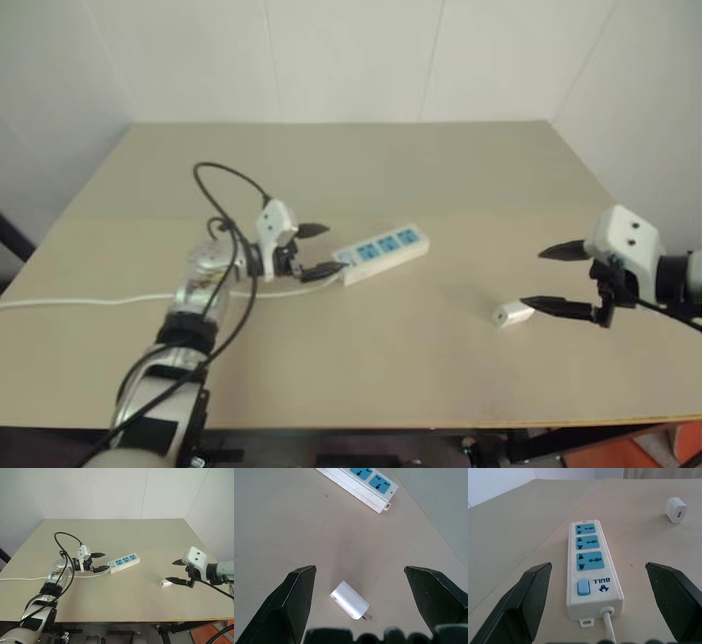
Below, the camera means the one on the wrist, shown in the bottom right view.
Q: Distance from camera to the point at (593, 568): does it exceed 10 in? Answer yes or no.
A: no
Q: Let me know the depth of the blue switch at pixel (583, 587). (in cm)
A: 14.5 cm
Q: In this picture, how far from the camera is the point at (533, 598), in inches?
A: 2.8 in
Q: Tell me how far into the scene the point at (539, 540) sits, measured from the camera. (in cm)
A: 30.0 cm
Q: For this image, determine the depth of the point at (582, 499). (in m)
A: 0.474 m
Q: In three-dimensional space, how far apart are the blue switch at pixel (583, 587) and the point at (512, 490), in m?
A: 0.730 m
